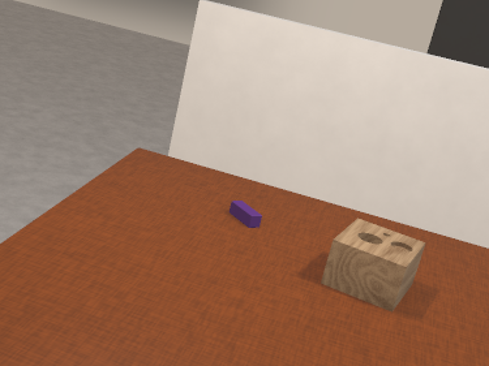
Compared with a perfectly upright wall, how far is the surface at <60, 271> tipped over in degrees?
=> 90
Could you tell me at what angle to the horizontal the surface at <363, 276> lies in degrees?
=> 90
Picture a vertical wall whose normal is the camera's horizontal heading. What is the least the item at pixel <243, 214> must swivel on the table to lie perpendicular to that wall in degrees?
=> 39
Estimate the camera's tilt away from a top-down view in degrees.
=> 71
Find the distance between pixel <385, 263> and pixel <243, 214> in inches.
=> 9.4
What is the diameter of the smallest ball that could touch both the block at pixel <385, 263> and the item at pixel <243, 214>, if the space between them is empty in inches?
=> 4.9
